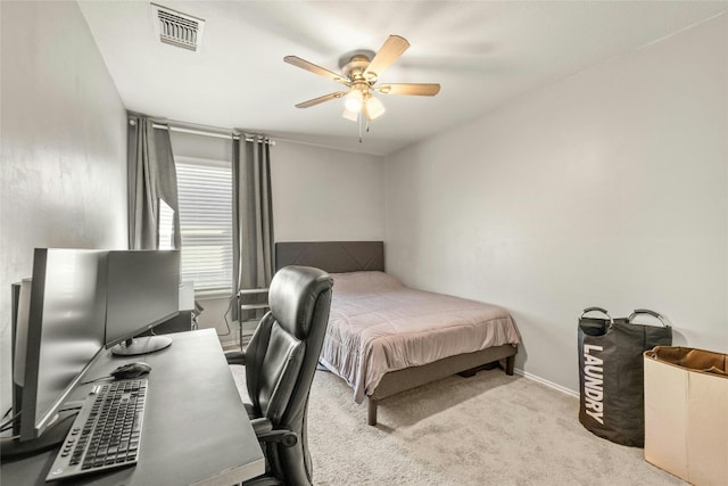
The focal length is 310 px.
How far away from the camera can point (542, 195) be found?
2.70 meters

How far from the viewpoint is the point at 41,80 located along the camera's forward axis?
3.84 feet

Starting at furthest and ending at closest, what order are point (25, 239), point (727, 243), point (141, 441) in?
1. point (727, 243)
2. point (25, 239)
3. point (141, 441)

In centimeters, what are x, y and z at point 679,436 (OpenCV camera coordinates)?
(166, 102, 162)

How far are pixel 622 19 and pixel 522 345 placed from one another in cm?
252

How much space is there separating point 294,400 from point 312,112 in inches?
111

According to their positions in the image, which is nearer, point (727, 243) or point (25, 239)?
point (25, 239)

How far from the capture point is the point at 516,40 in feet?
6.60

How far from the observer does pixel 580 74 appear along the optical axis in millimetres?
2422

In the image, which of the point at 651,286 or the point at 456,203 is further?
the point at 456,203

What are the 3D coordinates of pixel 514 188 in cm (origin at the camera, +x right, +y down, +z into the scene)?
(143, -52, 292)

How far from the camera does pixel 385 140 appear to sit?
405cm

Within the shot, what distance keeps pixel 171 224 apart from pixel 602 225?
13.2ft

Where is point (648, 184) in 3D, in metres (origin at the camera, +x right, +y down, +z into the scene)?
(1.92, -0.39, 2.08)

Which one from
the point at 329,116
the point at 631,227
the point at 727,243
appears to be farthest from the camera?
the point at 329,116

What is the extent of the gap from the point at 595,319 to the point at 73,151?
327 centimetres

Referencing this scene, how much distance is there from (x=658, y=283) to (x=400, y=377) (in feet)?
5.99

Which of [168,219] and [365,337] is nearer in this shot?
[365,337]

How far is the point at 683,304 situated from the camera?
1.93 m

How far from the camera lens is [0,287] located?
0.88 metres

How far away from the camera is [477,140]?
10.8 feet

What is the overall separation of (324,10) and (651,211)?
8.00 ft

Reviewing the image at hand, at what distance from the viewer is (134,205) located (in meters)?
3.13
